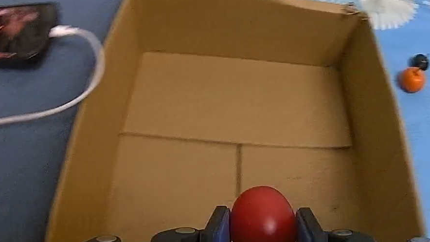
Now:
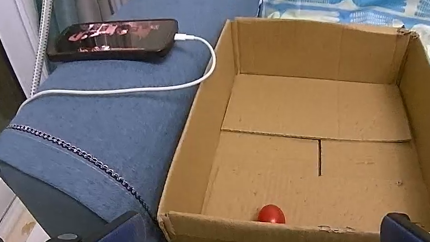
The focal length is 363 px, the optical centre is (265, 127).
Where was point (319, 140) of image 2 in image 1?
[239, 146]
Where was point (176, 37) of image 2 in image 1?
[54, 32]
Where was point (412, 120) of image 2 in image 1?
[352, 119]
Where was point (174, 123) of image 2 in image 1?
[55, 155]
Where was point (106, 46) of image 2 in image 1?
out of view
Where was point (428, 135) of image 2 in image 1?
[372, 149]
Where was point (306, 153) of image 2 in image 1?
[223, 165]
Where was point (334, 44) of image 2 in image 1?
[263, 21]
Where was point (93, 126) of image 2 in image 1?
out of view
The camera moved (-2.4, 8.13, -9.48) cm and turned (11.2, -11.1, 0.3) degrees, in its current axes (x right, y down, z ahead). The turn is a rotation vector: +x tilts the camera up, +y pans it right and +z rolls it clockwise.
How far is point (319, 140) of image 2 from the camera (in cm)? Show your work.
Same point in image 1: (239, 146)
Lens distortion: small
Without the rotation = (239, 146) rotated by (-11.2, 11.1, -0.3) degrees = (310, 219)
Parallax in y = 219 - 140 = 79 px
Pixels from centre = 219 - 127 = 92 px
Depth = (focal length · move down - pixels from centre · move ahead) / parallax = (363 · 8.13 - 92 · (-9.48)) / 79 = (2951.19 - (-872.16)) / 79 = 3823.35 / 79 = 48.4 cm
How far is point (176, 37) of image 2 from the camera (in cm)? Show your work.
Same point in image 1: (54, 32)
Lens distortion: too large to triangulate
Depth ≈ 41.1 cm
